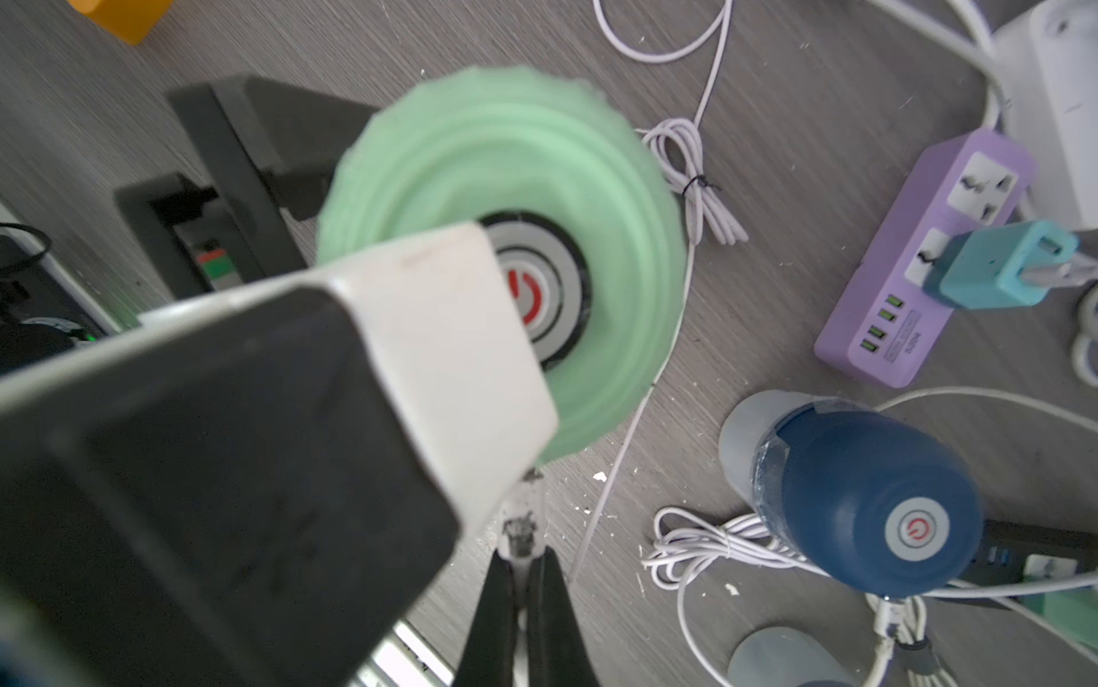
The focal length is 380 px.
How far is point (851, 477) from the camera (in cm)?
18.5
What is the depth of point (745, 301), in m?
0.28
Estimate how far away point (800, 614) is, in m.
0.30
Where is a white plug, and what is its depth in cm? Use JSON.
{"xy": [522, 527], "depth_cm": 8.1}
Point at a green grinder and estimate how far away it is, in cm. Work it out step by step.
Location: (505, 155)
Opposite edges: (383, 110), (665, 363)
Size in pixels = sqrt((665 - 383)^2 + (363 - 110)^2) = 379 px
True size ≈ 7.0 cm
Depth = focal length * true size / size in pixels = 380 * 7.0 / 379 = 7.0 cm
